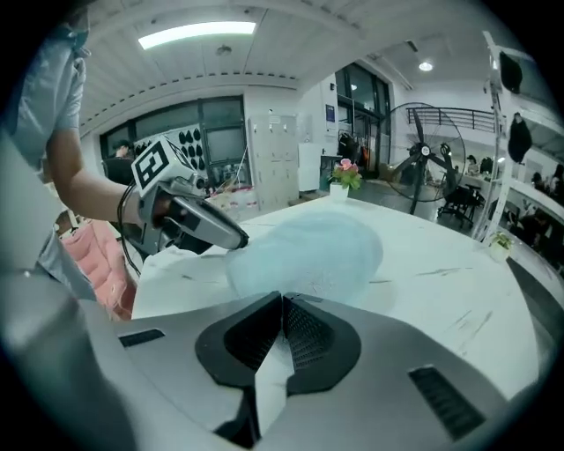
Question: Given the surface at x=295, y=129 and the surface at x=324, y=210, return the one farther from the camera.
Answer: the surface at x=295, y=129

Question: From this vantage point, how far off is the surface at x=194, y=256? Measure in m.
Answer: 0.23 meters

Question: The surface at x=295, y=129 to the surface at x=224, y=282, how far? Measure in m.
Answer: 2.94 meters

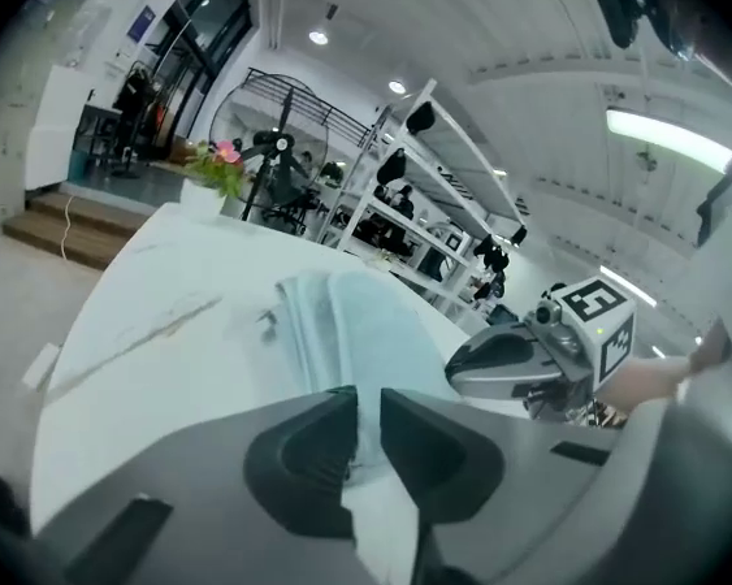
Question: Given the surface at x=485, y=248 and the surface at x=225, y=263, return the one farther from the camera.
Answer: the surface at x=485, y=248

Question: From this vantage point, how far off is the surface at x=200, y=211? Measure in m.
Answer: 0.28 meters

Question: The surface at x=200, y=211 to the surface at x=225, y=263, how far? Measure in m.
Answer: 0.15 meters

